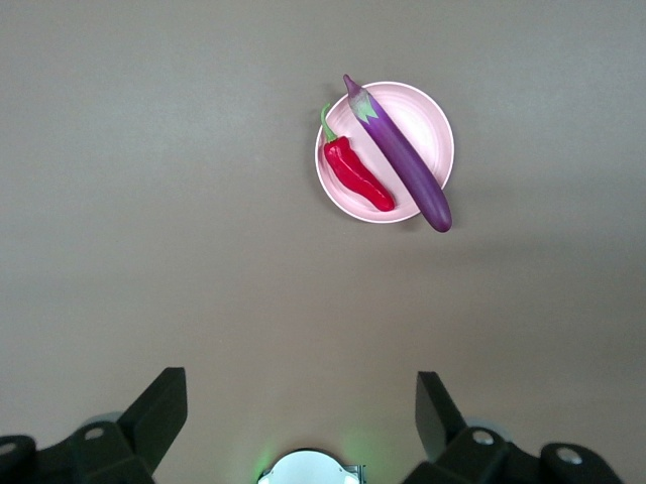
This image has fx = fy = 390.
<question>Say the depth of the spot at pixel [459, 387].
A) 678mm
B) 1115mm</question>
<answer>A) 678mm</answer>
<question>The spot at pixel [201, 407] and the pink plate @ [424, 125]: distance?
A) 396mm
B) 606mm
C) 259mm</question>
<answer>B) 606mm</answer>
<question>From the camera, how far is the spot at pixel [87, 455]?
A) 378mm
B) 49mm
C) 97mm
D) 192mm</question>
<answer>C) 97mm</answer>
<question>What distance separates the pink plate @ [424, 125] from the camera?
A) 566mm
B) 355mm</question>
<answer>A) 566mm</answer>
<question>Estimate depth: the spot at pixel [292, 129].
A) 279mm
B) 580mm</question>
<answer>B) 580mm</answer>
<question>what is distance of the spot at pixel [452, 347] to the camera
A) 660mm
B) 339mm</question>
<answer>A) 660mm</answer>
